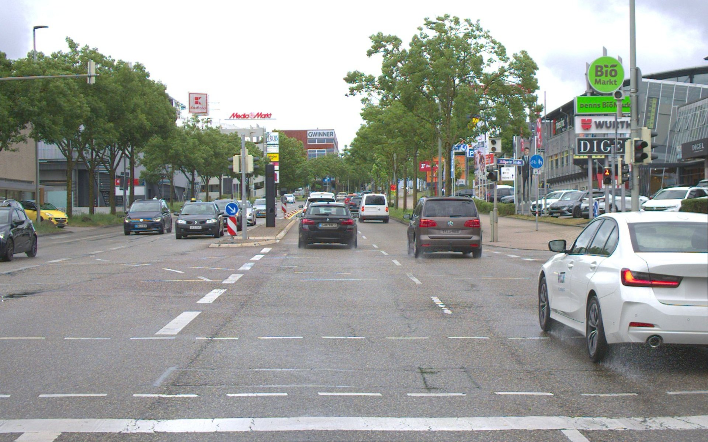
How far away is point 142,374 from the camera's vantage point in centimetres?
1061

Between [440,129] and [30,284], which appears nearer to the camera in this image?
[30,284]

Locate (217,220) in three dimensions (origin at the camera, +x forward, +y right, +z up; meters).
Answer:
(49.69, -5.28, -0.14)

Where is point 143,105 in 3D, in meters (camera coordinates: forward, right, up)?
(78.84, -13.00, 6.92)

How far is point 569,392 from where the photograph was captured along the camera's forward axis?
1013 centimetres

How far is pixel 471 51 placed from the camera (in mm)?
60591

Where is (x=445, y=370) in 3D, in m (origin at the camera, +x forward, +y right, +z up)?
(11.14, 0.83, -1.35)

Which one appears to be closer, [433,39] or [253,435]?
[253,435]

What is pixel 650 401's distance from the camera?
33.8ft

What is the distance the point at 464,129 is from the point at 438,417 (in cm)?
6137

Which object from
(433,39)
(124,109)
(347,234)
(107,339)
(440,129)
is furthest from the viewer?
(124,109)

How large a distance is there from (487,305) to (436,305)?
750 millimetres

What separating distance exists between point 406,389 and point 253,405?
1384mm

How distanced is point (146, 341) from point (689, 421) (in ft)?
20.7

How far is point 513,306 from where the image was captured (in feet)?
58.6

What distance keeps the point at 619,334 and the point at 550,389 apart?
1795 millimetres

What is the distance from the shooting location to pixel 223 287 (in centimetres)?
2118

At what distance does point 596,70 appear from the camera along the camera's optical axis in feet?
201

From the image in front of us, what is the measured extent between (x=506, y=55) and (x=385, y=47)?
20.4ft

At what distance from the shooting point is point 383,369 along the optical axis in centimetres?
1128

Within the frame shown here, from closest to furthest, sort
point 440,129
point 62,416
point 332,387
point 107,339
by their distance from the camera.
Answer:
point 62,416 → point 332,387 → point 107,339 → point 440,129

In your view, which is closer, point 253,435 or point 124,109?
point 253,435

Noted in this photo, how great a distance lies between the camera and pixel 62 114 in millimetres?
59155
